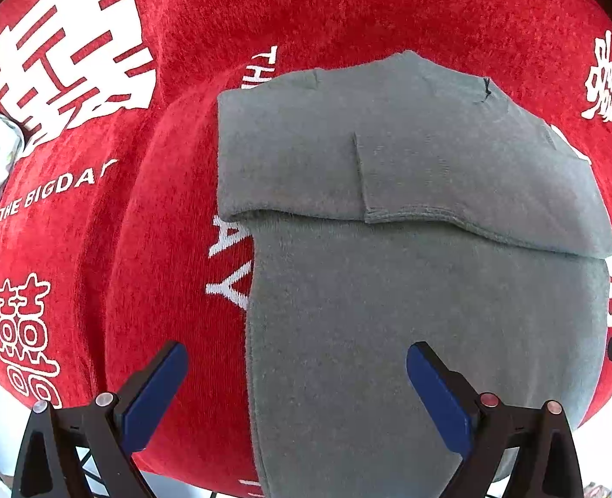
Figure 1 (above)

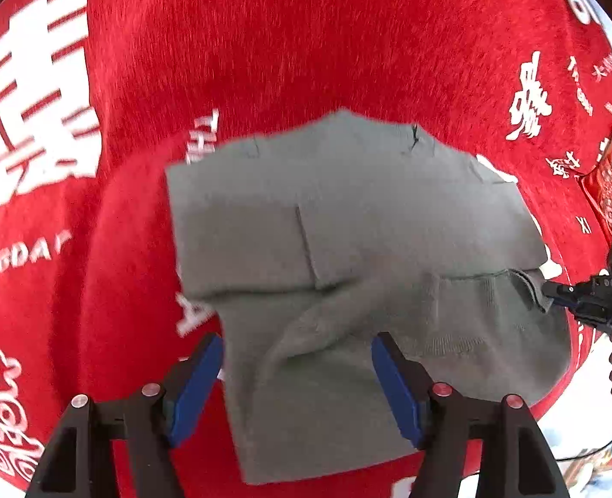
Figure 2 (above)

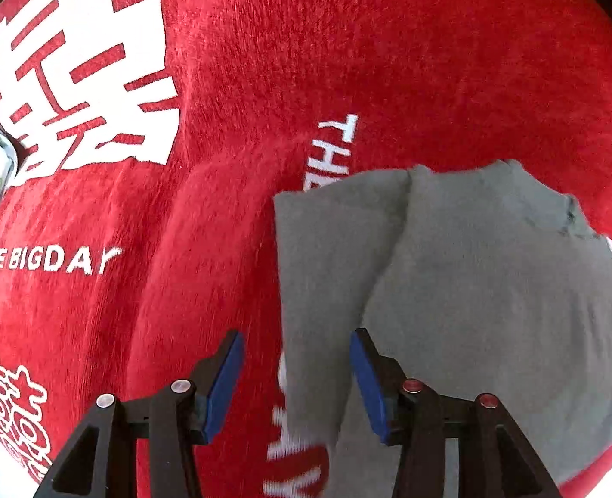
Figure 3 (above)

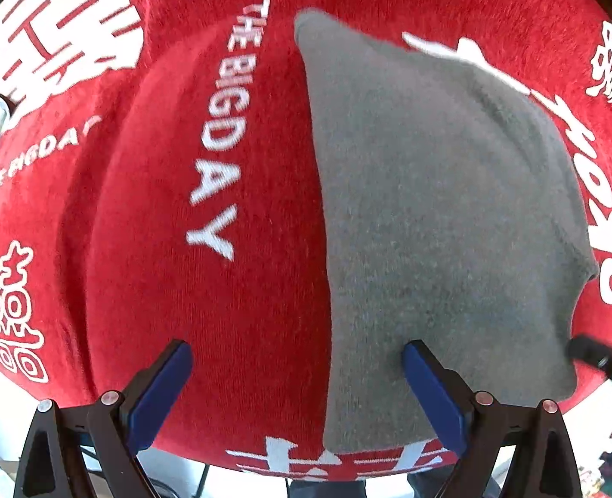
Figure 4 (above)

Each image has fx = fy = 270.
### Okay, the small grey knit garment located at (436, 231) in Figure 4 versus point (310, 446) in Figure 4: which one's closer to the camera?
small grey knit garment located at (436, 231) in Figure 4

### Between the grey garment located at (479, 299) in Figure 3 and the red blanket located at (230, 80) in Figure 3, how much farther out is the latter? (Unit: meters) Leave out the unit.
0.038

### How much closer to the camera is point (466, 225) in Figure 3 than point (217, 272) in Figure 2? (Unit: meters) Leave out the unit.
0.038

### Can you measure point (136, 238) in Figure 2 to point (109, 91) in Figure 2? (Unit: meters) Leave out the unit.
0.212

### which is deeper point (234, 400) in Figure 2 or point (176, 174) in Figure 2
point (176, 174) in Figure 2

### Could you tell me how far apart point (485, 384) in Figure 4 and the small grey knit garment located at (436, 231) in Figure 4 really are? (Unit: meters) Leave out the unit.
0.088

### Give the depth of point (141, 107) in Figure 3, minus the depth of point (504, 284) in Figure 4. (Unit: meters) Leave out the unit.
0.105

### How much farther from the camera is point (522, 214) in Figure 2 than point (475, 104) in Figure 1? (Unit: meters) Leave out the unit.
0.068

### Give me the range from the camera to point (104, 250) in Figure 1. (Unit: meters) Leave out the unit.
0.212

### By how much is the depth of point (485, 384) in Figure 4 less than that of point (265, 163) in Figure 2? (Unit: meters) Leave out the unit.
0.144

